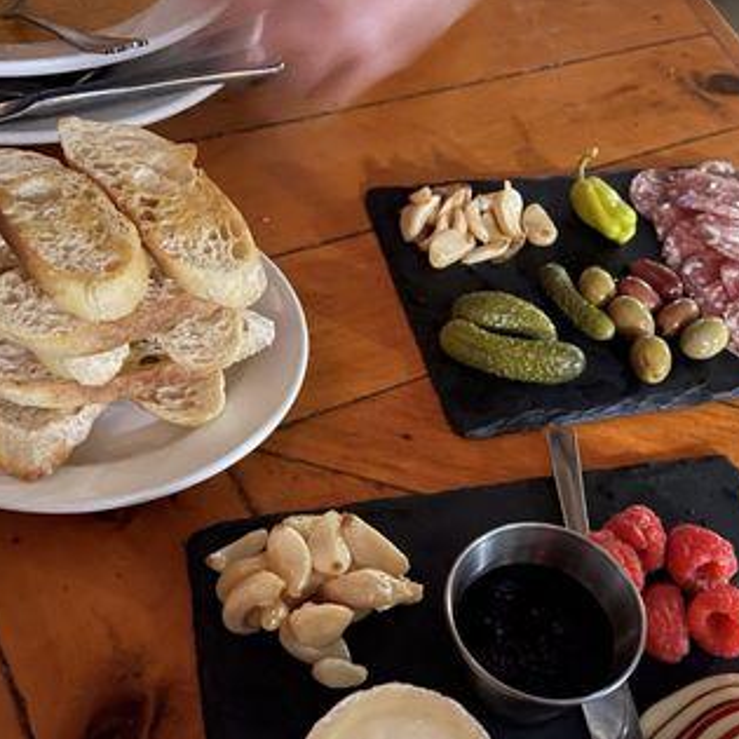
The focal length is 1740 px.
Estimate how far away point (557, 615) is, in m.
0.671
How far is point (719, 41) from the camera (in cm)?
101.3
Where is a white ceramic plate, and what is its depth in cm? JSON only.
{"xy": [118, 439], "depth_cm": 70.8}
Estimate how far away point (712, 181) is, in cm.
89.8
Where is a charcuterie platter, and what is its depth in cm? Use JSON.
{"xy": [648, 313], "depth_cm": 82.1}
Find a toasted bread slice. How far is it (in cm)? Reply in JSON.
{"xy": [50, 388], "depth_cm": 66.8}
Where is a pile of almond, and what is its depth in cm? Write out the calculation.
Location: (313, 587)
Endpoints: (219, 582), (421, 592)
Apparent size = √((421 − 219)² + (592 − 582)²) = 202 px
Real size ≈ 7.7 cm
Distance = focal length × real size ÷ apparent size = 1740 × 7.7 ÷ 202 = 66.3 cm
